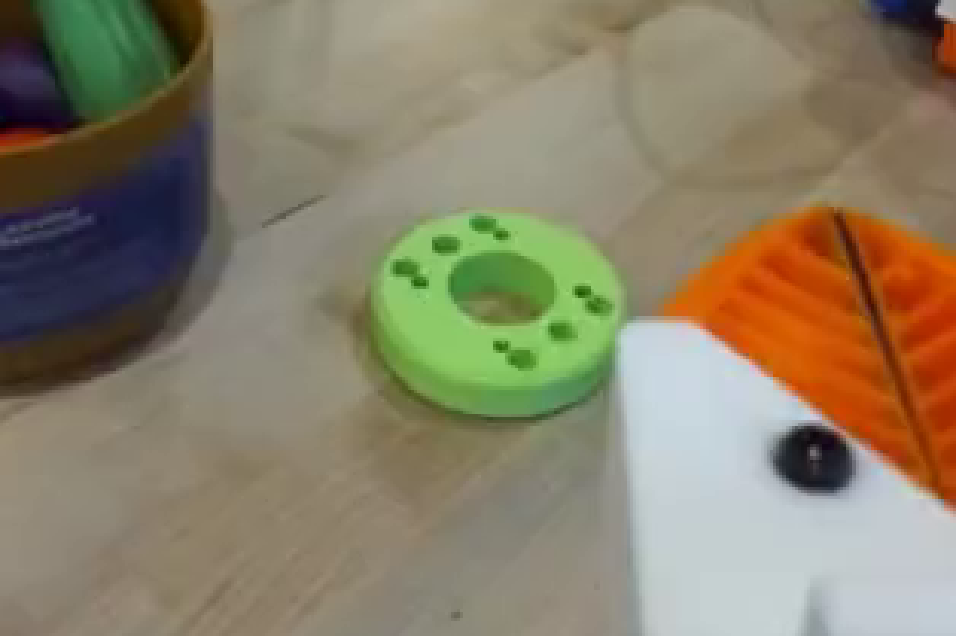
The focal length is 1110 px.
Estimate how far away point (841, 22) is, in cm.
62.8
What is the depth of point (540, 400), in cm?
35.9
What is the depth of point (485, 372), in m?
0.354
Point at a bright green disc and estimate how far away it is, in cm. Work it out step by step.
Pixel: (494, 290)
Opposite edges: (372, 313), (622, 313)
Apparent span = 622 - 372 = 250 px
Actual span ≈ 8.5 cm
Distance from the camera = focal length · actual span / apparent span = 1110 · 8.5 / 250 = 37.7 cm
